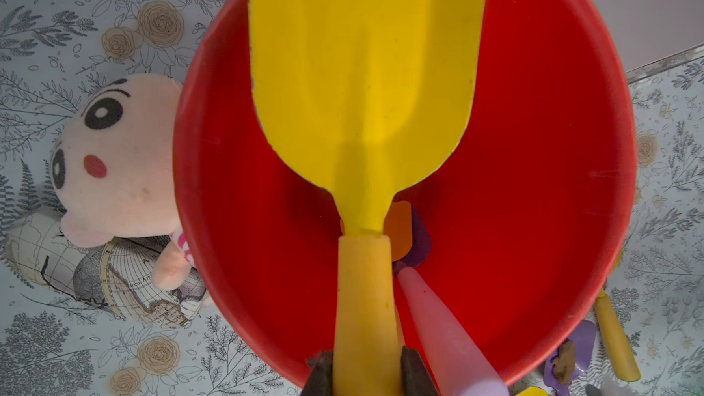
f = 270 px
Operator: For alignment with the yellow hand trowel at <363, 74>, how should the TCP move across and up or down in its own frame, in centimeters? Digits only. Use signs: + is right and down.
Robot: 0.0, -8.6
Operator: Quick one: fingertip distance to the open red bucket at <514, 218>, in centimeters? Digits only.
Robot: 14.2
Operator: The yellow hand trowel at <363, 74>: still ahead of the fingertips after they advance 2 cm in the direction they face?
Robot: Yes
